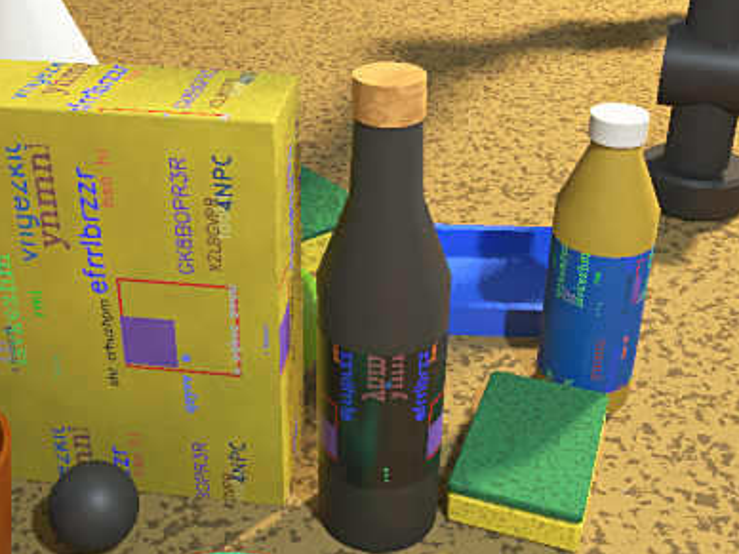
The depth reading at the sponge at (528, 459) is 51.4 cm.
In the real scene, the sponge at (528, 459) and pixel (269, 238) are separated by 18.2 cm, point to point.
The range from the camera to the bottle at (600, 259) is 53.4 cm.
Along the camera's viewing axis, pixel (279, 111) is 42.1 cm out.
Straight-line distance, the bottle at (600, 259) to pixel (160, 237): 23.3 cm.
